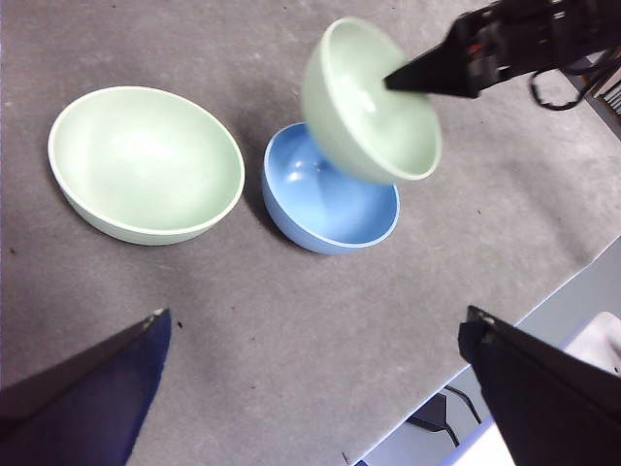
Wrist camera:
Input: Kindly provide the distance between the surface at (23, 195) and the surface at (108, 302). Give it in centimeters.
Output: 10.5 centimeters
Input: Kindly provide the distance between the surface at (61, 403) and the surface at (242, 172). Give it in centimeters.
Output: 28.9 centimeters
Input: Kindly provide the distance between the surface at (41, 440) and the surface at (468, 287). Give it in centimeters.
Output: 46.1 centimeters
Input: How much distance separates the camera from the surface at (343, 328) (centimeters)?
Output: 39.0 centimeters
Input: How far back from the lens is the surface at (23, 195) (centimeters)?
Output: 33.1 centimeters
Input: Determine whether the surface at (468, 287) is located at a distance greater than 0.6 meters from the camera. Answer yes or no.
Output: No
